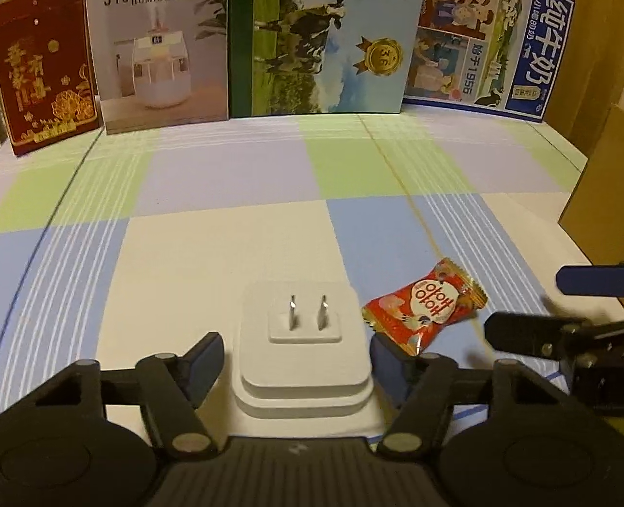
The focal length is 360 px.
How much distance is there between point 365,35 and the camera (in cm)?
31.8

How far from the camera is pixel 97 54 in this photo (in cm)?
25.3

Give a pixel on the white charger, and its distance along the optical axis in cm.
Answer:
(304, 356), 14.5 cm

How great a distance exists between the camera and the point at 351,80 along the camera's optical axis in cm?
35.3

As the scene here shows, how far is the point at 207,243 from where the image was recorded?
22.4cm

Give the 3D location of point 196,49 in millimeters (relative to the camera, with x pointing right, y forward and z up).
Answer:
(-105, 284, 190)

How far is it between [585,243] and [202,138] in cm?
36.3

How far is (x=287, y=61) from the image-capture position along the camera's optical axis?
32.0cm

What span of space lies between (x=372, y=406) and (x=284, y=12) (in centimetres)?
32.5

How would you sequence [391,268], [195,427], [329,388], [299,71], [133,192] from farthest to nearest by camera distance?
[299,71] > [133,192] > [391,268] > [329,388] > [195,427]

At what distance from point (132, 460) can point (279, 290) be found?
115 millimetres

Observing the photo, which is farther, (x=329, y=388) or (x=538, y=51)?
(x=538, y=51)

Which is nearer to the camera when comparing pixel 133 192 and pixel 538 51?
pixel 133 192

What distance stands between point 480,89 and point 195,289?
0.449m

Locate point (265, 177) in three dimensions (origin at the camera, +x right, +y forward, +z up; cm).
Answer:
(-3.7, 28.0, 6.0)

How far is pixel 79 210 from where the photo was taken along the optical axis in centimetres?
23.4

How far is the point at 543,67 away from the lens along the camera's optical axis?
40.0cm

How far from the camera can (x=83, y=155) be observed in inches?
11.30
